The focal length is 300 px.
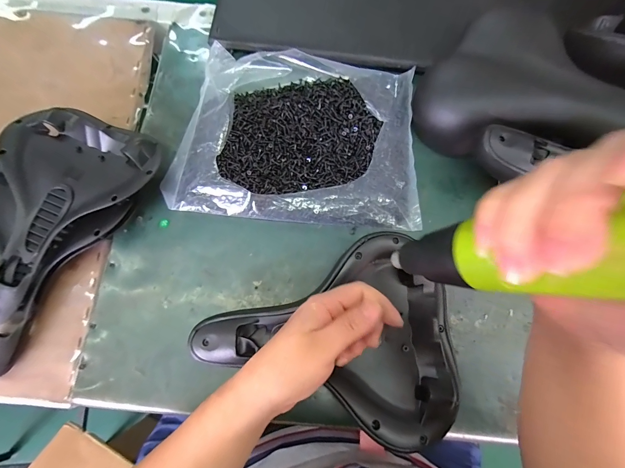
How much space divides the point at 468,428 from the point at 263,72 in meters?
0.501

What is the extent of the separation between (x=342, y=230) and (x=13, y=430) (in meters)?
1.249

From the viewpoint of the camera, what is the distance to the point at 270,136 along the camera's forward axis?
377 mm

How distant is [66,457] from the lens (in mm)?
474

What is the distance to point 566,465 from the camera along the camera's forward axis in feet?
0.617

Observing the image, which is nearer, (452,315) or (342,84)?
(452,315)

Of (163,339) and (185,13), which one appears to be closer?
(163,339)

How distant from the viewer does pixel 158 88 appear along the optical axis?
41.0 centimetres

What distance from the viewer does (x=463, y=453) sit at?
1.241 ft

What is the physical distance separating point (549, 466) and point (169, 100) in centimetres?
53.4

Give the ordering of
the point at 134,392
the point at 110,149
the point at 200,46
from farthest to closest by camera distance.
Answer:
the point at 200,46 > the point at 110,149 > the point at 134,392

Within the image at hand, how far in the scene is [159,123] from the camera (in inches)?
15.55

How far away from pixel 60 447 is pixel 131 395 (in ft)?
1.072

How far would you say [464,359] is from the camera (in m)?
0.333

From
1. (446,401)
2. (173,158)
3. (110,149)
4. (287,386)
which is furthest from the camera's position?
(173,158)

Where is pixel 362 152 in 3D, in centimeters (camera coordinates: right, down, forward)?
(6.3, -10.3, 37.5)

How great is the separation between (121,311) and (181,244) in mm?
98

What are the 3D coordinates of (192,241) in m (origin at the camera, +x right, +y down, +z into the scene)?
(-0.146, 0.009, 0.362)

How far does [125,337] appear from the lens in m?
0.329

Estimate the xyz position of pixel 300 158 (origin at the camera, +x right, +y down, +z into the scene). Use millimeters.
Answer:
(-15, -95, 375)

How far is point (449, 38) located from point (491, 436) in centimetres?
46.7

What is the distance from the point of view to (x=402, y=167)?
0.374 m
